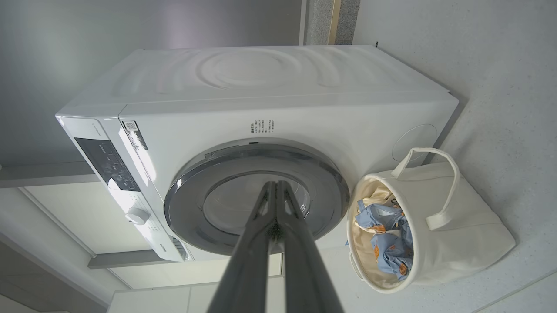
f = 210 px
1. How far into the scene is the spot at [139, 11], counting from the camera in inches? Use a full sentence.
The distance from the camera to the spot at [139, 11] comes out to 39.6 inches.
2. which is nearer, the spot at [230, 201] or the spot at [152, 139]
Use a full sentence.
Of the spot at [230, 201] and the spot at [152, 139], the one in front from the camera's view is the spot at [152, 139].
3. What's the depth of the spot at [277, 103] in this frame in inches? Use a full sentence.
Looking through the camera, the spot at [277, 103] is about 16.6 inches away.
